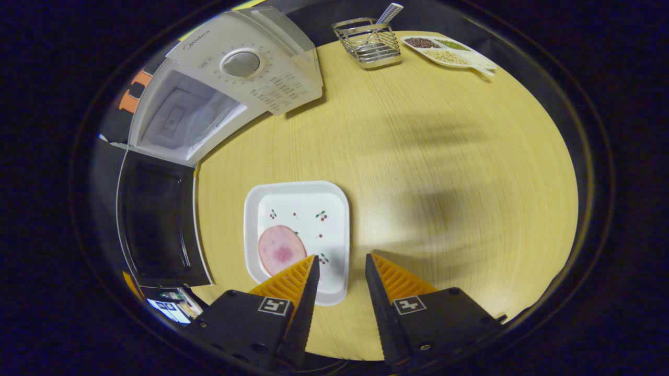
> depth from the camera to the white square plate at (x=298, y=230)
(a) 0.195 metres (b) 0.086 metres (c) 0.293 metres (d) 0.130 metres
a
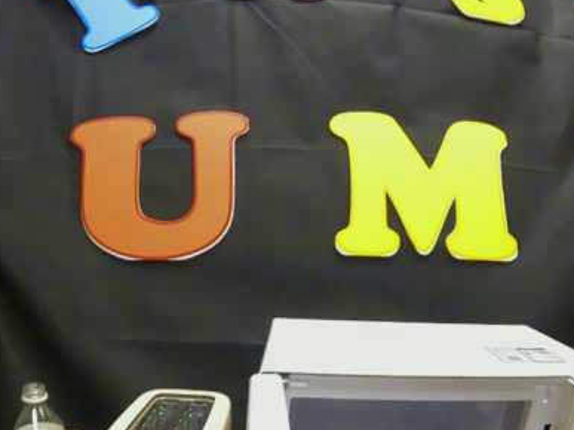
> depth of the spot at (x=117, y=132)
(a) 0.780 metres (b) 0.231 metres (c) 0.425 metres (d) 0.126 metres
a
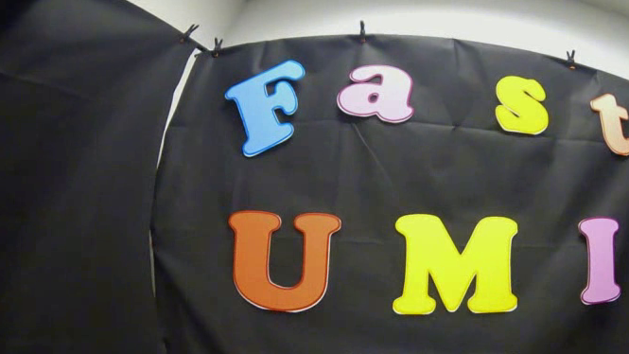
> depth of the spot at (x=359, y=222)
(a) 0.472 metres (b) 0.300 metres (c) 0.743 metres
c
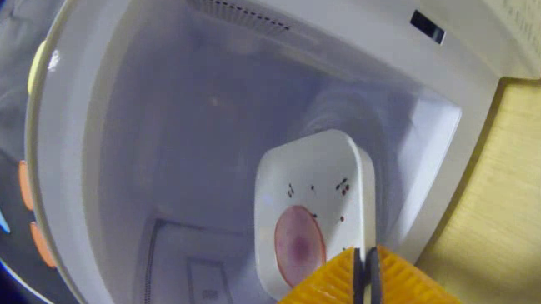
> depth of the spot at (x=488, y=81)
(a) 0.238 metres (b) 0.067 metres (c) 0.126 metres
c
